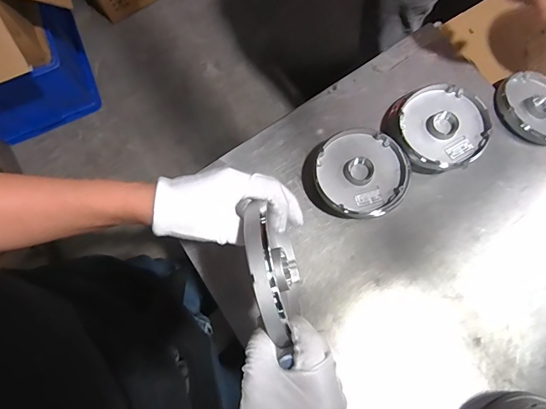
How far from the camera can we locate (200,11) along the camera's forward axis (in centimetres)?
174.0

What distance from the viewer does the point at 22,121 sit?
1.48 meters

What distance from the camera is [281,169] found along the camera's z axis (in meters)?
0.66

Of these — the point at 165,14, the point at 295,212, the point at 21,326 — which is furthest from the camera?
the point at 165,14

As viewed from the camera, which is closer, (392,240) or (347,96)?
(392,240)

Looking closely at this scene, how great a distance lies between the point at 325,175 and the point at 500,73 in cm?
42.1

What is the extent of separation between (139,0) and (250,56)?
21.85 inches

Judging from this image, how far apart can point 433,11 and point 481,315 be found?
65.6 cm

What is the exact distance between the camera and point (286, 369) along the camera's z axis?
0.30 metres

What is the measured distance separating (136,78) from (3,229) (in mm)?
1471

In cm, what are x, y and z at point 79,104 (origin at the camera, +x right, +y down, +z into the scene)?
(-77.9, -40.3, 153.4)

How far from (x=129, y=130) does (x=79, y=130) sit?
0.692 ft

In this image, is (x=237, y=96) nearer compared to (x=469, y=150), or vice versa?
(x=469, y=150)

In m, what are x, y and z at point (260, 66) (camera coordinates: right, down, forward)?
(-0.052, -0.590, 1.632)

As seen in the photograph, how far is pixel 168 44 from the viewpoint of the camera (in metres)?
1.69

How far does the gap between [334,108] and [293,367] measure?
1.655 feet

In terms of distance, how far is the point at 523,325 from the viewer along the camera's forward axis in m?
0.58

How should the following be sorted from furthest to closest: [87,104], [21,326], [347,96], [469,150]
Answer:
1. [87,104]
2. [347,96]
3. [469,150]
4. [21,326]

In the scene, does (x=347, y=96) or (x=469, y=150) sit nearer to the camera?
(x=469, y=150)

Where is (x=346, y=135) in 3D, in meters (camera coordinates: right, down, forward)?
(0.120, -0.113, 0.626)

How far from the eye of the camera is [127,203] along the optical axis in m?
0.33

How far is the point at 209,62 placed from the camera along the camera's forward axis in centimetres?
164.7

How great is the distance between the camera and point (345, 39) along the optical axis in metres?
1.55
